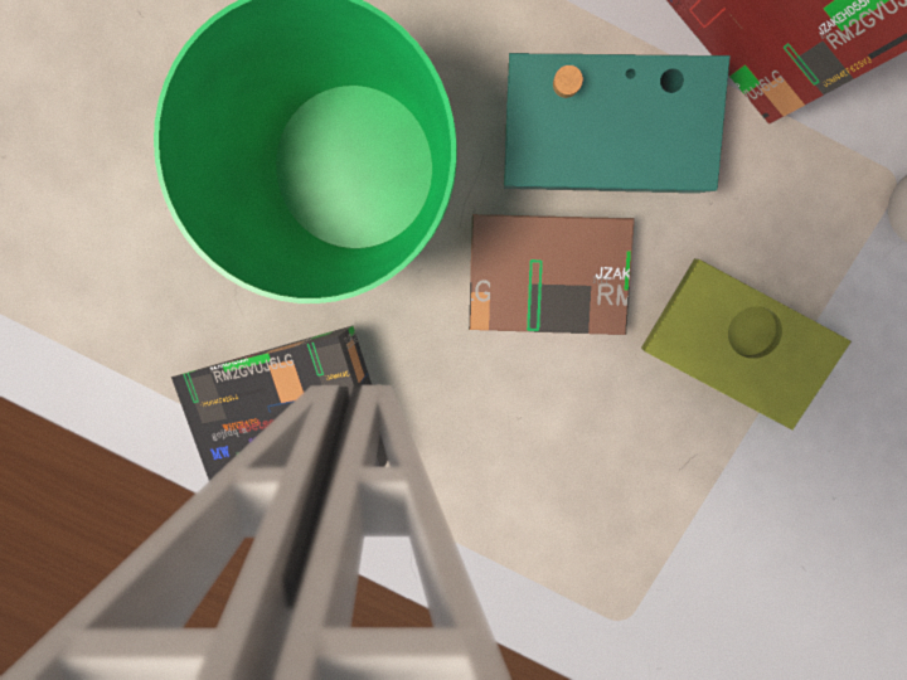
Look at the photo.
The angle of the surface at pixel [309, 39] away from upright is 10°.
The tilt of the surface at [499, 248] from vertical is 90°.
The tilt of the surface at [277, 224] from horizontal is 74°.
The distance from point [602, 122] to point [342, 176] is 12.7 cm.
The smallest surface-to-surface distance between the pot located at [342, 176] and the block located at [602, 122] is 2.5 cm.
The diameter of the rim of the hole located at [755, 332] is 2.6 cm.
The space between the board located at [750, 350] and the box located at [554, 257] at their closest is 1.3 cm.
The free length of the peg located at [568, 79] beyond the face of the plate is 0.9 cm.
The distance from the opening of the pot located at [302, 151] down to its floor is 8.8 cm.
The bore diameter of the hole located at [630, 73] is 0.4 cm.
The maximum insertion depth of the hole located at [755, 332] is 0.8 cm.
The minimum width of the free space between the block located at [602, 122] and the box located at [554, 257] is 1.3 cm.
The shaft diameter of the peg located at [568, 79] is 1.2 cm.
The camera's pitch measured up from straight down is 11°.
